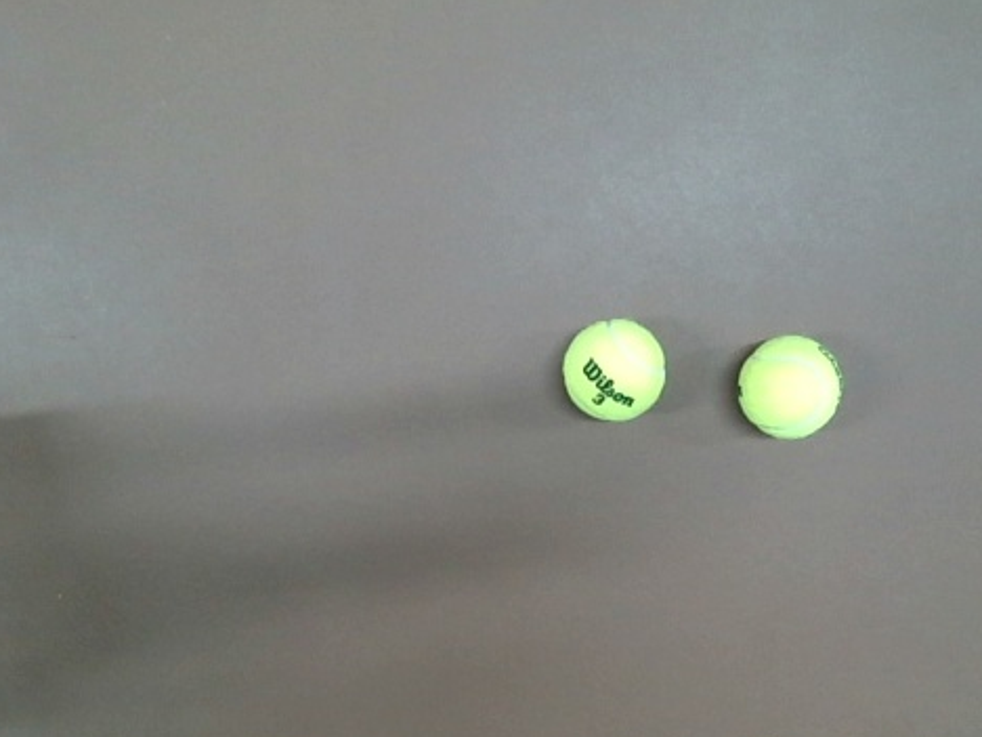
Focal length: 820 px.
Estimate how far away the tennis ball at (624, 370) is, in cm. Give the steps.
True size: about 6.5 cm
Edges: (563, 370), (664, 370)
Apparent size = 664 - 563 = 101 px
Depth = focal length * true size / apparent size = 820 * 6.5 / 101 = 52.8 cm
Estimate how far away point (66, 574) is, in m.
0.63
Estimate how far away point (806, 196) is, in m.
0.54
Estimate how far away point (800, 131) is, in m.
0.53
